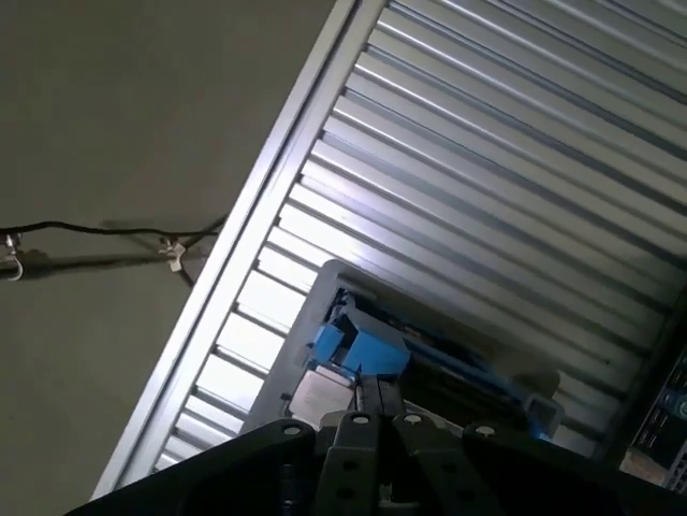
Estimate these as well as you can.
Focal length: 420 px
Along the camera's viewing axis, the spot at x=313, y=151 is 34.6 cm out.
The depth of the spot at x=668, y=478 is 29.0 cm.
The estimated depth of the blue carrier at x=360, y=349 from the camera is 19.0 cm.
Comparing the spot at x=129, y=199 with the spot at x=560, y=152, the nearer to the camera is the spot at x=560, y=152.
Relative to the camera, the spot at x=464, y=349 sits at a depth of 33.6 cm.
